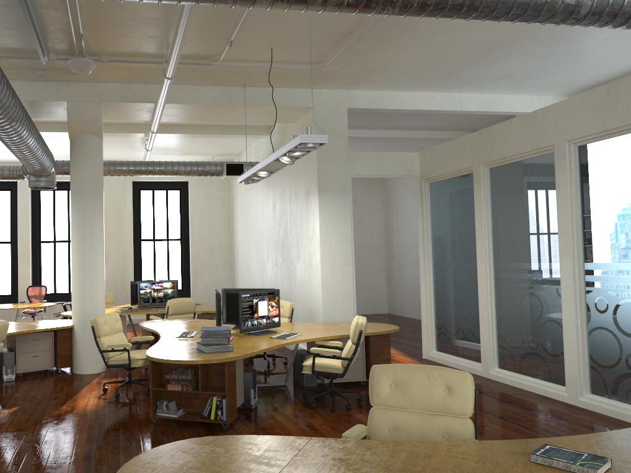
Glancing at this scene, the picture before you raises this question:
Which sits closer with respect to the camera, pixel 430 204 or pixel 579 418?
pixel 579 418

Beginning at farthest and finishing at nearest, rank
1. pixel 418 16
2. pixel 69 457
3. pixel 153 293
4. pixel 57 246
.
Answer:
pixel 57 246 → pixel 153 293 → pixel 69 457 → pixel 418 16

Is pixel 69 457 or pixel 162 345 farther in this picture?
pixel 162 345

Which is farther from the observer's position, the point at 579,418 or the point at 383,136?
the point at 383,136

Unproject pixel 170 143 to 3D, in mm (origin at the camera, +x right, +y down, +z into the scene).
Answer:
(-3333, -2170, 12418)

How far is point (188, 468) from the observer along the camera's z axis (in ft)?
8.13

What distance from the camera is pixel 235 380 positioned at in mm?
5641

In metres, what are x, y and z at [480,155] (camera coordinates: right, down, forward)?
(2.23, -1.13, 8.22)

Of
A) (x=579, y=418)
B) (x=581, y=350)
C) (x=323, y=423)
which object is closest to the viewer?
(x=323, y=423)

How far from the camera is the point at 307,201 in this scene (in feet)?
31.1

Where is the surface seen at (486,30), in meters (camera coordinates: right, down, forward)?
(2.05, -2.53, 7.27)

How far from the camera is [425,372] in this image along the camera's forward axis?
3.58 metres

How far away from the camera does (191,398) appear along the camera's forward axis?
18.7 ft

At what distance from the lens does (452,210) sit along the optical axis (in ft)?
29.5

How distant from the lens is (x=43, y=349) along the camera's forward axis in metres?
7.81

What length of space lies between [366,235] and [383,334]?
9547mm

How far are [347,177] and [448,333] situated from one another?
2894mm

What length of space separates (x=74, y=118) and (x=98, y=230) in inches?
69.0

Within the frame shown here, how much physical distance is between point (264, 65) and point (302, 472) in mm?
6368

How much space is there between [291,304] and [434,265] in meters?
2.40

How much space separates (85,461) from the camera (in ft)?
14.5

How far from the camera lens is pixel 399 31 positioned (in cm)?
706

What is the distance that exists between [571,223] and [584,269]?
1.71ft
